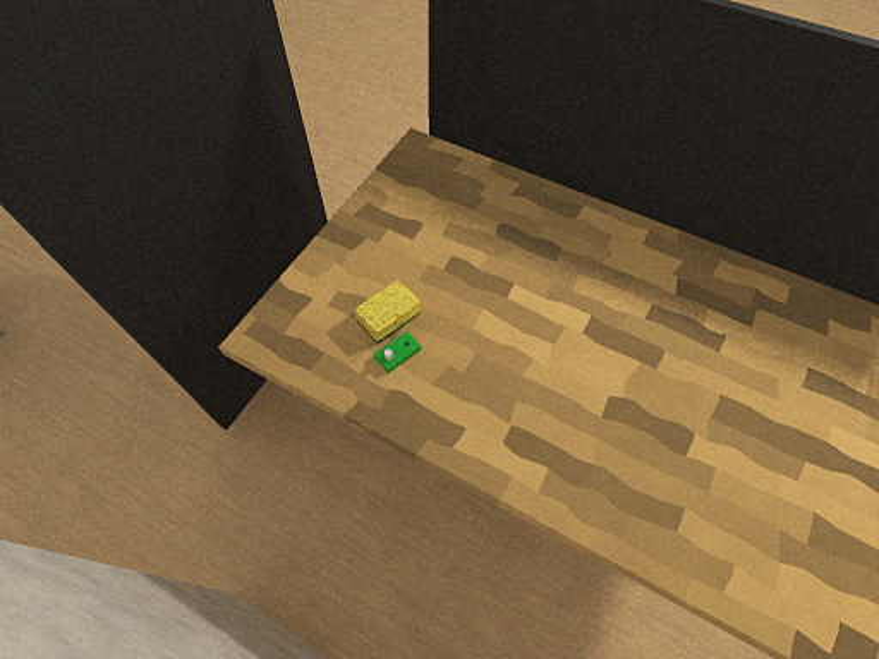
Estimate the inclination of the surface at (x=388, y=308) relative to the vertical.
89 deg
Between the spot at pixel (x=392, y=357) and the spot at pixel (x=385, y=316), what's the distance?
0.065 metres
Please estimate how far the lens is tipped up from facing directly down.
31 deg
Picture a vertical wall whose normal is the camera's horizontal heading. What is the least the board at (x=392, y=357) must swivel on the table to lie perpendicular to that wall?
49 deg
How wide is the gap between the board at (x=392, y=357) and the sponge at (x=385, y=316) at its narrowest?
0.016 metres
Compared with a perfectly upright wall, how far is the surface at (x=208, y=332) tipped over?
0 deg
